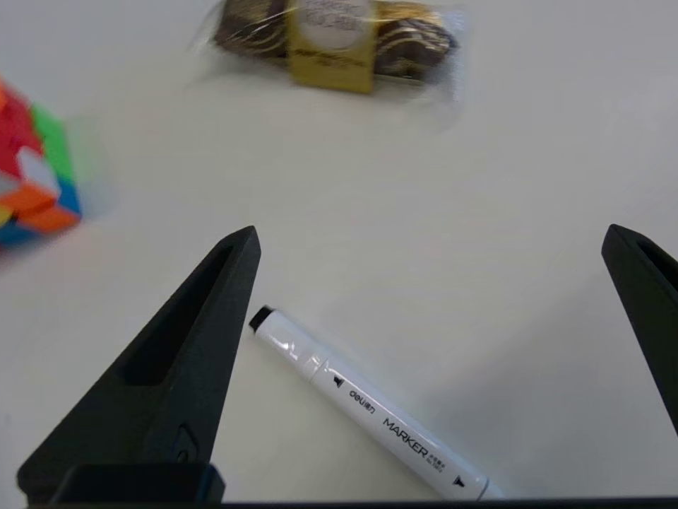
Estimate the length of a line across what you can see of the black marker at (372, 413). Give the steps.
Actual size ≈ 1.4 cm
Edge pixels: (362, 427), (385, 398)
Size in pixels = sqrt((385 - 362)^2 + (427 - 398)^2) = 37 px
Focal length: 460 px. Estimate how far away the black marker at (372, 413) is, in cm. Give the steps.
Distance from the camera = focal length * actual size / size in pixels = 460 * 1.4 / 37 = 17.4 cm
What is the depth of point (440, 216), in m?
0.215
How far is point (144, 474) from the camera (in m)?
0.058
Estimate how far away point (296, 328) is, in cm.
19.2
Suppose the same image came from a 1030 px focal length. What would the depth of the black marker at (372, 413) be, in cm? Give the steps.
Distance from the camera = focal length * actual size / size in pixels = 1030 * 1.4 / 37 = 39.0 cm
